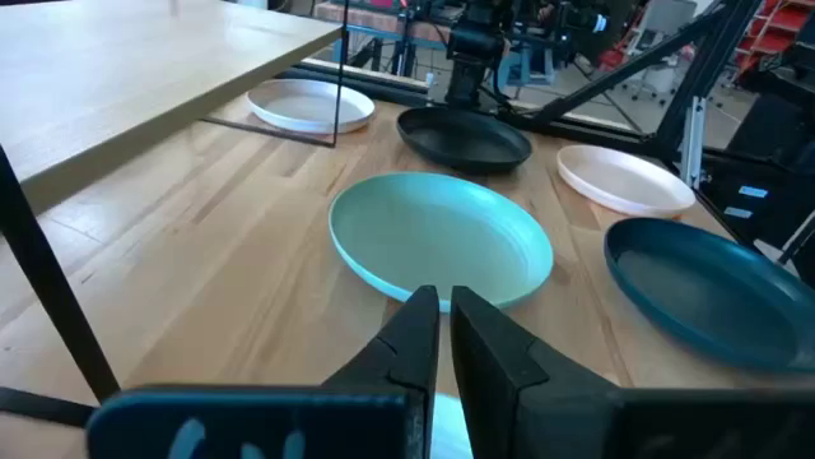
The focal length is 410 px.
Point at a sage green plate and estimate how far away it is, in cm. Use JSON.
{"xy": [425, 230], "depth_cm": 39.7}
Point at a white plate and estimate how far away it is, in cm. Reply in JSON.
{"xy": [627, 184], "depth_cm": 59.5}
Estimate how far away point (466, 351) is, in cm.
8.4
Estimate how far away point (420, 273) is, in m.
0.34
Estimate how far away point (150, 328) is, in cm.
26.5
